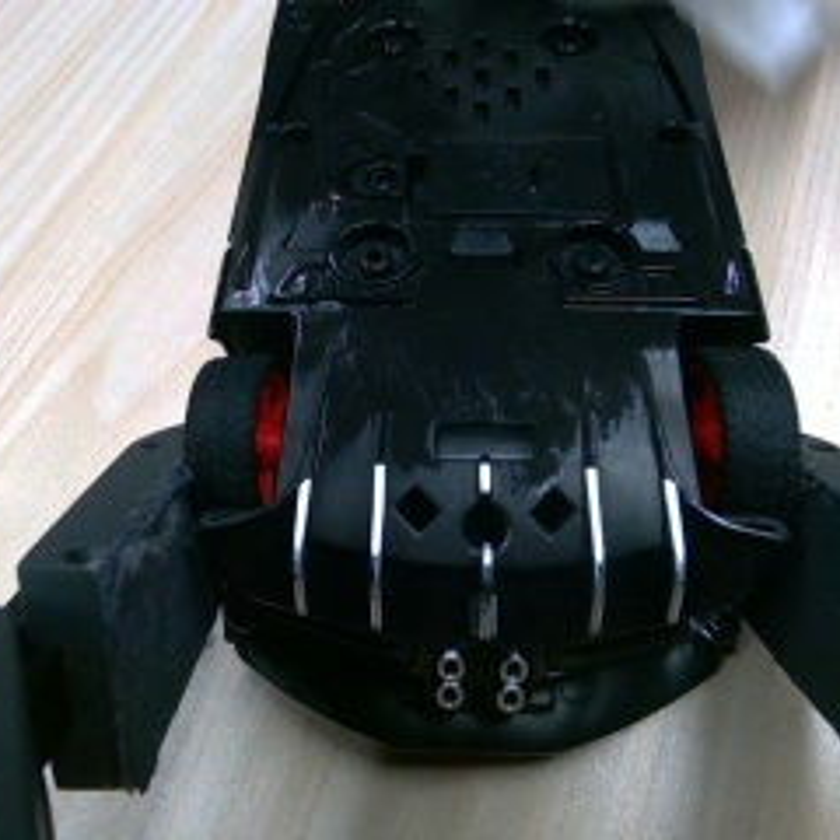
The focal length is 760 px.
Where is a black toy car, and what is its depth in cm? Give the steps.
Position in the image: (495, 439)
Edges: (201, 376), (782, 376)
Span in pixels = 782 − 201 = 581 px
Actual span ≈ 6.1 cm
Distance from the camera = focal length × actual span ÷ span in pixels = 760 × 6.1 ÷ 581 = 8.0 cm
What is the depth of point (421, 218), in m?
0.090
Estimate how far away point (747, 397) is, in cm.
7.7
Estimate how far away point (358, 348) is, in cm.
8.0
